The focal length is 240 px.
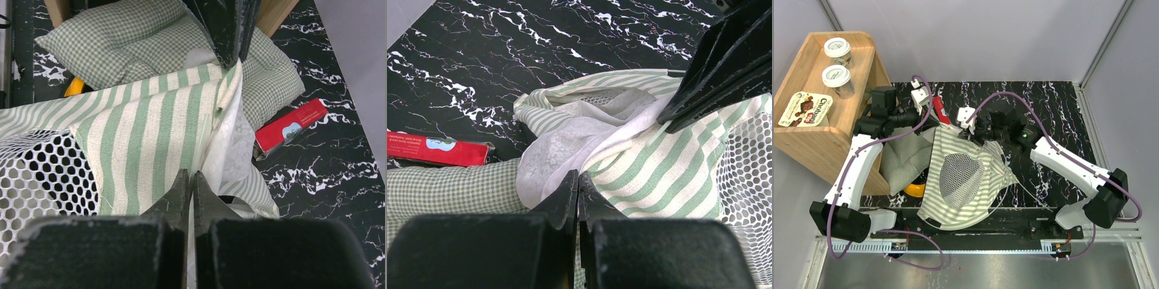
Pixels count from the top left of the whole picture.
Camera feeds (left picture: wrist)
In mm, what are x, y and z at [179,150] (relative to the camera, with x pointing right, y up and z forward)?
(-10, -3, 159)

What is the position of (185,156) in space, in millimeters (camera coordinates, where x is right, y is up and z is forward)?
(-6, -6, 159)

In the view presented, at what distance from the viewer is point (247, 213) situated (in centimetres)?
30.9

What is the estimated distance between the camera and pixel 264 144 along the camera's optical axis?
0.431 meters

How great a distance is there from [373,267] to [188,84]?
0.545 meters

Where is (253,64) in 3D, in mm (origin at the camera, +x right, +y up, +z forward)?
(110, 154, 436)

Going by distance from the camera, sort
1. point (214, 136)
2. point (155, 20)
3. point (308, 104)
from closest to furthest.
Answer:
point (214, 136) → point (155, 20) → point (308, 104)

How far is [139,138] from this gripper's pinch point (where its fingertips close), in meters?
0.045

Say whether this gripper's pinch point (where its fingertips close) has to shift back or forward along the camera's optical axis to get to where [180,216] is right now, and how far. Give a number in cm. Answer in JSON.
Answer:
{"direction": "back", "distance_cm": 7.0}

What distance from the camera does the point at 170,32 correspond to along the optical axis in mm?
387

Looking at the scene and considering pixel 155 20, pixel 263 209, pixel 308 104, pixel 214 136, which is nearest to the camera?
pixel 214 136

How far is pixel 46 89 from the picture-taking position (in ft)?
1.322

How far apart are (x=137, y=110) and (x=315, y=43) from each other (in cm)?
63.4

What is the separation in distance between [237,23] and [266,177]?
0.374 metres

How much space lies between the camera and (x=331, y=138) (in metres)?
0.536

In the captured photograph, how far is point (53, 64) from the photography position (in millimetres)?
420

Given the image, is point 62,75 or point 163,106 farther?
point 62,75

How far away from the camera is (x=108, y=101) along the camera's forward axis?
0.201m

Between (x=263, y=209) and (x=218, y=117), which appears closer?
(x=218, y=117)

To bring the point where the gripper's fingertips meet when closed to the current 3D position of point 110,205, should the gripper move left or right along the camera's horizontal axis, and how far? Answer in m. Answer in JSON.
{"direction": "left", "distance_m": 0.056}

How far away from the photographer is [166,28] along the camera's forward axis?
1.297ft

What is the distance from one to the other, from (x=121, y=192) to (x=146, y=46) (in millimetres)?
286

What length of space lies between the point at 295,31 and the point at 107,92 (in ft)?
1.922

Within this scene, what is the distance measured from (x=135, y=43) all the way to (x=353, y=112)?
53.8 cm

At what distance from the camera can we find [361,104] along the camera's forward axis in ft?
1.869

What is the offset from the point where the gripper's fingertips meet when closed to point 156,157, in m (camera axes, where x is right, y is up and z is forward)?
(-0.025, 0.013, 0.011)

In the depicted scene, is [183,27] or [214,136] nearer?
[214,136]
